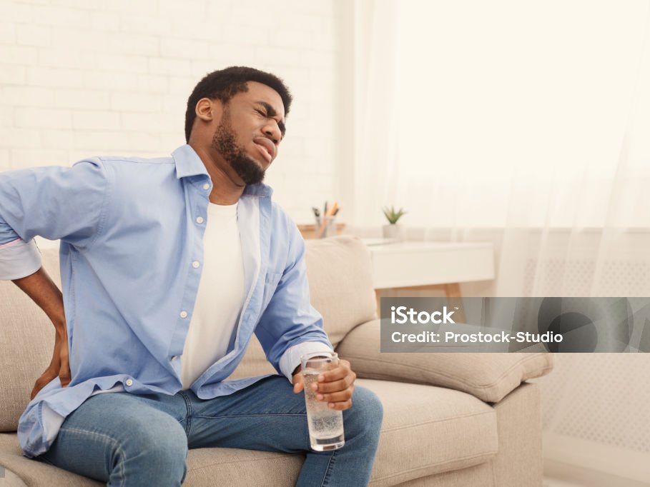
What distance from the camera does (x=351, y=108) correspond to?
13.2 ft

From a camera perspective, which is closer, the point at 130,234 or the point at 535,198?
the point at 130,234

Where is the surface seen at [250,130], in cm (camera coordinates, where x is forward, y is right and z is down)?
(174, -16, -24)

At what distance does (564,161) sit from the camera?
2.94 meters

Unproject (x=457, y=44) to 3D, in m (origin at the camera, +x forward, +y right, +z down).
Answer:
(3.44, 0.56, -0.84)

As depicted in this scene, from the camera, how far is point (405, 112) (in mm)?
3703

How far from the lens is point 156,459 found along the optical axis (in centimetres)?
133

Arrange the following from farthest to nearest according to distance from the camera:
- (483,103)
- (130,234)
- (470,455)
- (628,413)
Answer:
(483,103) → (628,413) → (470,455) → (130,234)

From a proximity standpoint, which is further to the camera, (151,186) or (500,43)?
(500,43)

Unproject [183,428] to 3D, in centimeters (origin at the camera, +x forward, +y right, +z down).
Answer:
(150, -26, 35)

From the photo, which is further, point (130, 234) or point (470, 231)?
point (470, 231)

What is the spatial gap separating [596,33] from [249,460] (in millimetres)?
2007

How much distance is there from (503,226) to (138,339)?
1969 mm

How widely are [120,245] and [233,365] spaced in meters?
0.35

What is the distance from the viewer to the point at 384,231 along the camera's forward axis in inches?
132

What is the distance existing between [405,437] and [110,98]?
2188 mm

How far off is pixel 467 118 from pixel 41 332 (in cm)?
212

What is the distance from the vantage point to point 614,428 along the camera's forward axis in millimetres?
2823

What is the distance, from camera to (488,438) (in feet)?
6.85

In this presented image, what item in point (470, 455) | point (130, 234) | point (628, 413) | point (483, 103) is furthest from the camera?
point (483, 103)

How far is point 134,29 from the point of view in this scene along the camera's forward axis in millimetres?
3502

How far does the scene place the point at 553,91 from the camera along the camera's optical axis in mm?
2984

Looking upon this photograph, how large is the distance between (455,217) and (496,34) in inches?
29.6
